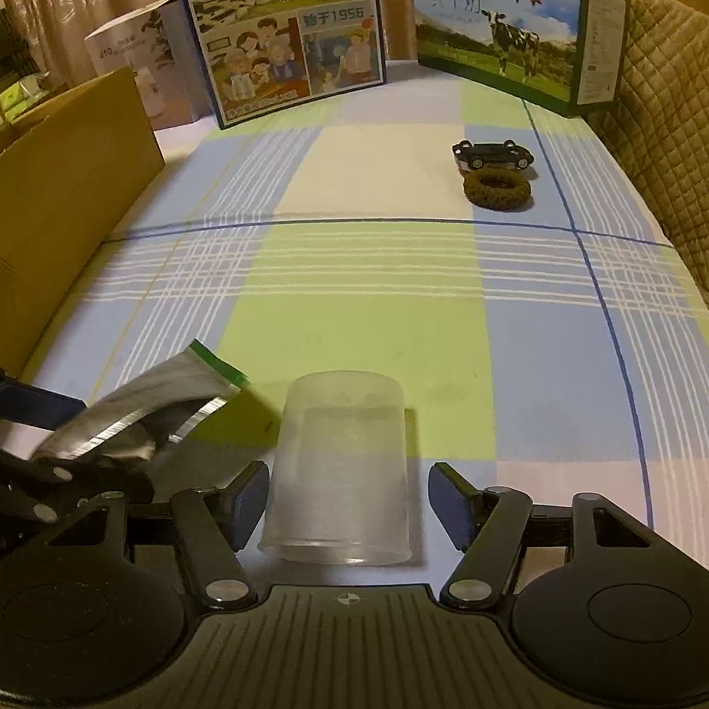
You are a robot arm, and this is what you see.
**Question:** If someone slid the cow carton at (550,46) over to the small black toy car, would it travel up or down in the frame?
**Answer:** down

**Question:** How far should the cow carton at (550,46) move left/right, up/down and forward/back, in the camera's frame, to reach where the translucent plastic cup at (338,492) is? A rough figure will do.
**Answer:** 23cm left, 40cm down, 19cm back

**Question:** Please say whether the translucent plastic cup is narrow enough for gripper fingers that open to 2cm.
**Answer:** no

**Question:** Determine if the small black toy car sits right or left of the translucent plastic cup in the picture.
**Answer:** right

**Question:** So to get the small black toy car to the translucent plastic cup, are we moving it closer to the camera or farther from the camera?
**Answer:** closer

